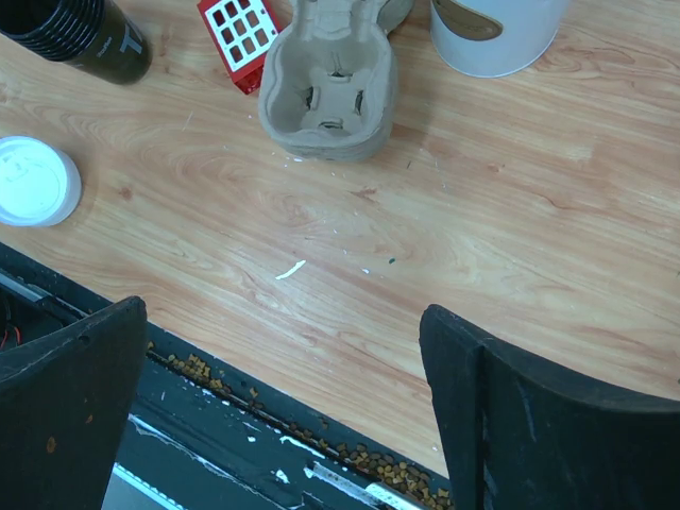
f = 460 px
**Does reaching the cup near [78, 32] mean moving the hand left or right?**
left

**Is the white lid at a distance of less than 93 cm from the tips of the gripper fingers? (Y/N)**
Y.

**What is the depth gap between the gripper fingertips and the cup near [78, 32], along the approach direction only? In cm, please.**
32.2

